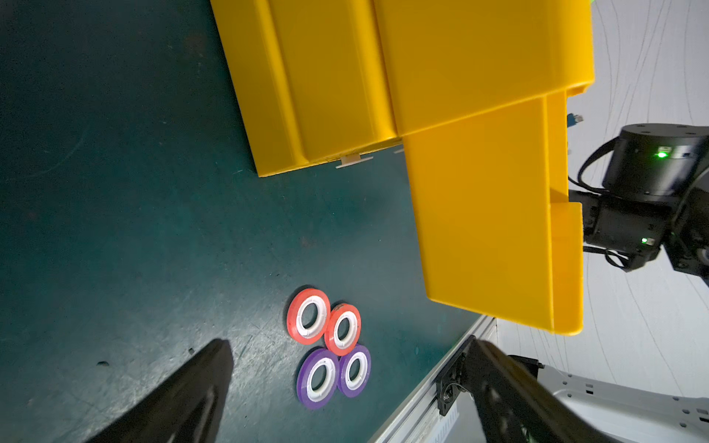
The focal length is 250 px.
Would the purple roll at x=321, y=359 remain out ahead of the end effector after it moves 6 cm forward? True or false?
Answer:
true
How close are the fingertips to the red tape roll at x=345, y=311, distance-wise?
Answer:
20.2 cm
For the purple roll at x=321, y=359, what's the left/right correction for the gripper?
Answer:
3.1 cm to the left
What's the vertical misalignment between the gripper heading and the purple roll at x=321, y=359, seen in the wrist cam?
Answer:
15.8 cm down
